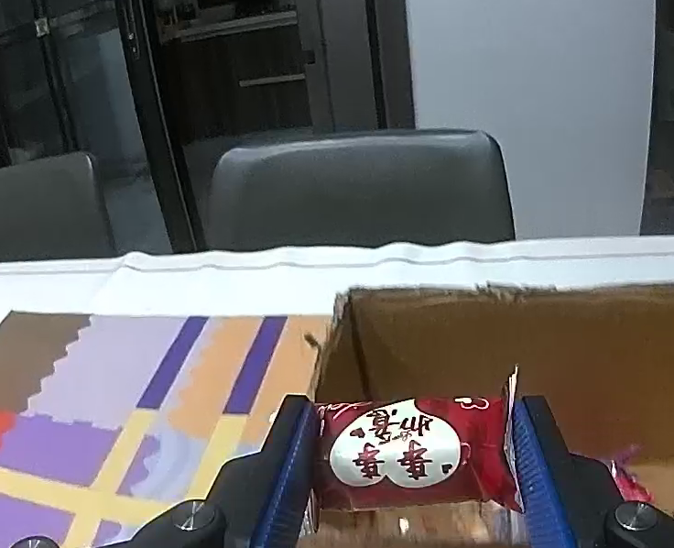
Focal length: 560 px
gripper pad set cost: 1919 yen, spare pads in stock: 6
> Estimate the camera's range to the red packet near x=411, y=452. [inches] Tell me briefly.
Depth: 4.3 inches.
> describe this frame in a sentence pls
A two-jaw gripper holds a shiny red wrapped packet by a cardboard box on a table with a white cover and a colourful patterned mat, with dark chairs behind.
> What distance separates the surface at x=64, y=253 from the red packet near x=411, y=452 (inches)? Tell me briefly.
Roughly 33.7 inches.
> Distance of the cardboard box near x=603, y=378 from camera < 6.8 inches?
nope
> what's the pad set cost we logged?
1919 yen
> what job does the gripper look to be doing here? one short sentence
It seems to be moving a wrapped item into or out of an open box.
